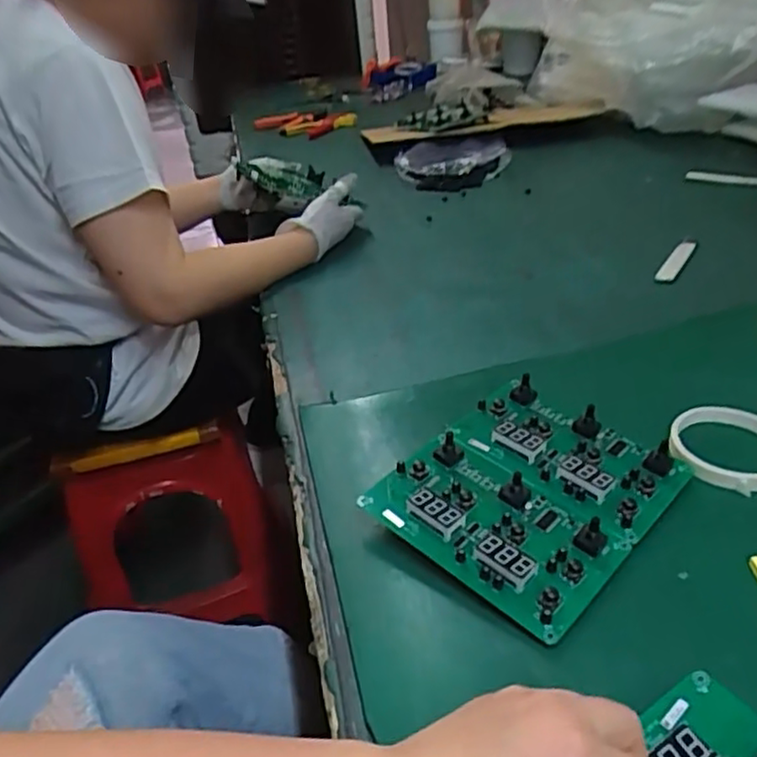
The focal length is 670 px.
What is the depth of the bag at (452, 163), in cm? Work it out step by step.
Edge pixels: (396, 170), (511, 158)
Physical span ≈ 21.7 cm
Span in pixels = √((511 − 396)² + (170 − 158)²) = 116 px
Distance = focal length × physical span ÷ span in pixels = 670 × 21.7 ÷ 116 = 125.3 cm
